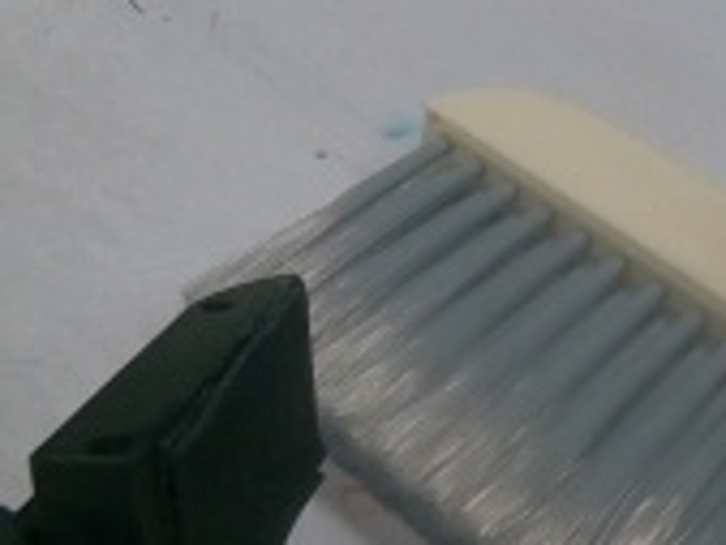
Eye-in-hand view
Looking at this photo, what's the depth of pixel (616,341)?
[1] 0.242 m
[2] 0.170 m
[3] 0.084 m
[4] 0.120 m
2
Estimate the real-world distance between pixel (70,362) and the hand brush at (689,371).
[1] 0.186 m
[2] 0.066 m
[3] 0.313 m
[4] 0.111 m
4
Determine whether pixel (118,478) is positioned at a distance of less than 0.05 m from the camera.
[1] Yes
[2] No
2
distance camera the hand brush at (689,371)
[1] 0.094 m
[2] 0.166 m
2
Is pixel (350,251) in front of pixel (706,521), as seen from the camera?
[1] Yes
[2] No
2
